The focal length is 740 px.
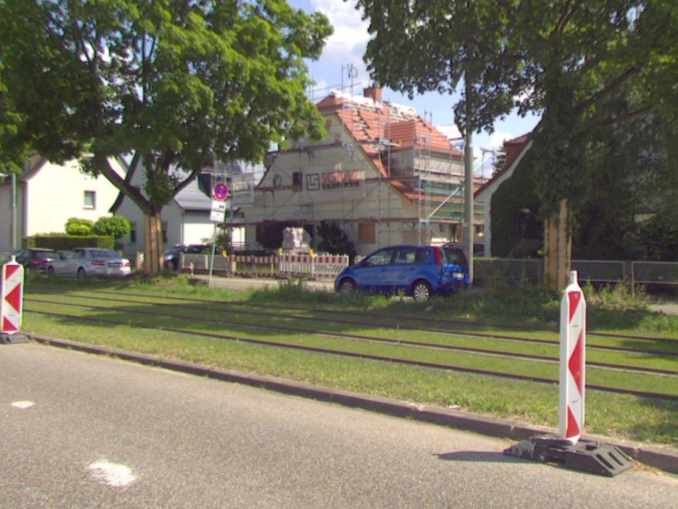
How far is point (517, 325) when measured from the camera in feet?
45.9

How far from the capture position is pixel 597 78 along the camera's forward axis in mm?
18244

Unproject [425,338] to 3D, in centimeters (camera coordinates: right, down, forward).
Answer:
(144, 135, 1221)

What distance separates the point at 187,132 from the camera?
91.2 feet

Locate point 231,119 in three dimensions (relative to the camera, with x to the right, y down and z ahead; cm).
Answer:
(-409, -503, 2845)

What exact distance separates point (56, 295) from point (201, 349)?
49.3 feet

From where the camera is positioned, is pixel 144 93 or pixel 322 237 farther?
pixel 322 237

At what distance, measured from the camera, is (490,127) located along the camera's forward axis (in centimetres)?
1922

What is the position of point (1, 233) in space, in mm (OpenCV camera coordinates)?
(-28745, -1844, 65017)

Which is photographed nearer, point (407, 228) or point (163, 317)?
point (163, 317)

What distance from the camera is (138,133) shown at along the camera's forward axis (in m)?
25.4

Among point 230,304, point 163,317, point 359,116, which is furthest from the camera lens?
point 359,116

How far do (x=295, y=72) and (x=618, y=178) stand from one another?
13035mm

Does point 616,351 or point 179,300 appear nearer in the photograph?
point 616,351

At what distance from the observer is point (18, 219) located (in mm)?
62829

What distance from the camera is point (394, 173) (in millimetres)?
38966

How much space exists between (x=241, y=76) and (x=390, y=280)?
8.92 metres

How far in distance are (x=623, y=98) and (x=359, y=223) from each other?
17508mm

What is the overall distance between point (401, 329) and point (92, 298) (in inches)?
493

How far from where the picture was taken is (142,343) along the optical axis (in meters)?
11.3

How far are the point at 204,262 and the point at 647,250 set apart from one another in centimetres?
2430

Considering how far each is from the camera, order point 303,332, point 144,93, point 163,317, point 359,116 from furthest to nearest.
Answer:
point 359,116 > point 144,93 > point 163,317 > point 303,332

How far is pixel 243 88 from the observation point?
2583cm
